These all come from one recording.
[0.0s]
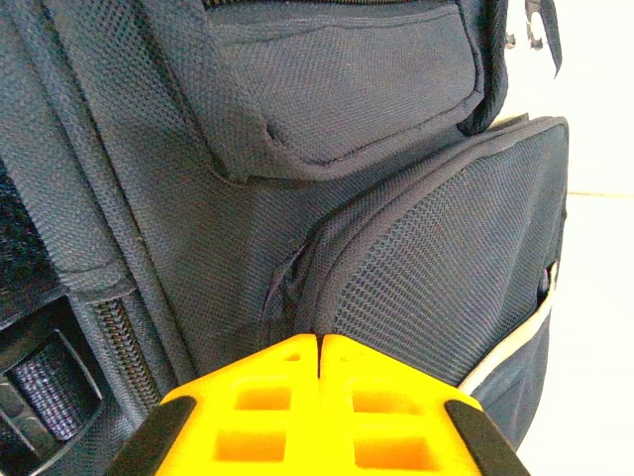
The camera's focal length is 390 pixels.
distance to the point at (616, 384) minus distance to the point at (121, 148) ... 47 centimeters
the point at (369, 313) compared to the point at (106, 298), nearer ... the point at (106, 298)
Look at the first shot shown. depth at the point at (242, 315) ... 12 centimeters
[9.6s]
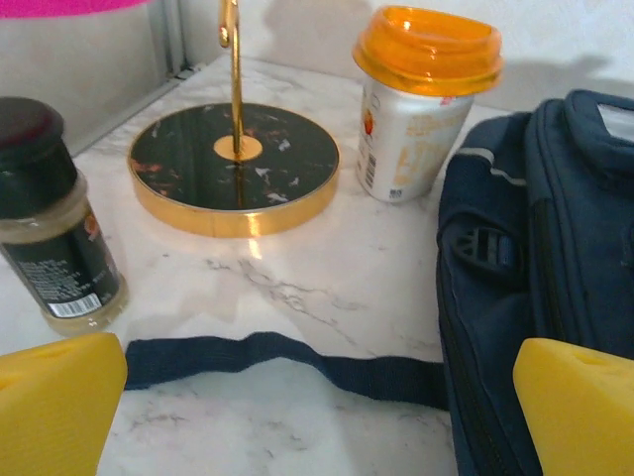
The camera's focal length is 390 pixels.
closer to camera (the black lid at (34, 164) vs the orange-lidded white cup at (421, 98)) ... the black lid
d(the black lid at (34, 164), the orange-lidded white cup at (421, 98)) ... 19 centimeters
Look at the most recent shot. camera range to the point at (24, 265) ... 15 centimeters
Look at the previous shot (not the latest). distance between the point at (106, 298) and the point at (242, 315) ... 4 centimeters
